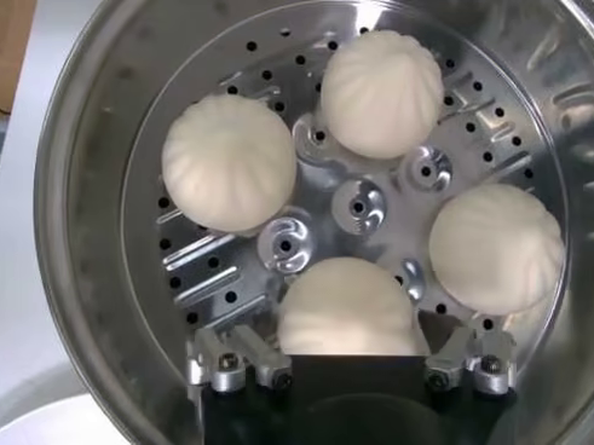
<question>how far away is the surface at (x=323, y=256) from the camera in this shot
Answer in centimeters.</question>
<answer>About 24.3 cm.</answer>
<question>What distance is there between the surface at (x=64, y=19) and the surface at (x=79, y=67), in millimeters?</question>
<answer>About 312 mm.</answer>
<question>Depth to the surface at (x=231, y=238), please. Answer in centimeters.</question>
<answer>About 24.3 cm.</answer>
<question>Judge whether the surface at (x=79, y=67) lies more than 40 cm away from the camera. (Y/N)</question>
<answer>N.</answer>
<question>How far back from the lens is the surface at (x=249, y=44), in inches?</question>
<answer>About 10.4 in.</answer>
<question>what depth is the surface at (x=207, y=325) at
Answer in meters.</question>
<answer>About 0.235 m.</answer>
